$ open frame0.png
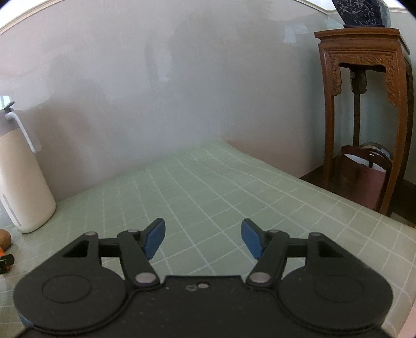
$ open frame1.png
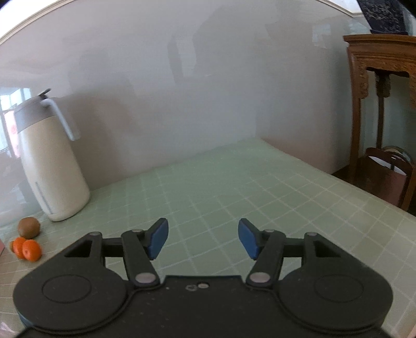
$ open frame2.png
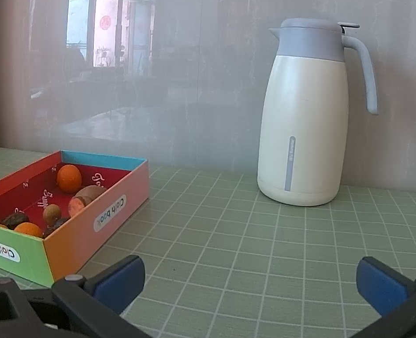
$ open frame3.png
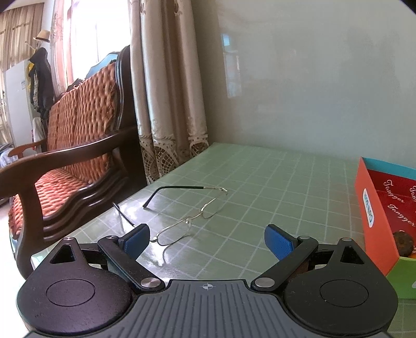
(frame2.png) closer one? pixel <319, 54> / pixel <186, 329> Pixel <186, 329>.
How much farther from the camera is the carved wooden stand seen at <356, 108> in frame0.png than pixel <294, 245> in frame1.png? 51.7 cm.
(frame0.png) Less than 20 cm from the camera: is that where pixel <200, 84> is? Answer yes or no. No.
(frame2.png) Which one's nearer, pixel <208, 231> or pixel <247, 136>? Pixel <208, 231>.
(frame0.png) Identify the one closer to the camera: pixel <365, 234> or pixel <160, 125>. Pixel <365, 234>.
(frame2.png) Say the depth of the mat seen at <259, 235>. ~38.2 cm.
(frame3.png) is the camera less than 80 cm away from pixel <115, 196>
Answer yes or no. Yes.
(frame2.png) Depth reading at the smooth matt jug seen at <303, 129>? ~41.8 cm.
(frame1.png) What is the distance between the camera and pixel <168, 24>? ~35.8 cm.
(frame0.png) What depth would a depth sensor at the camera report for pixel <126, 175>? ~43.8 cm.
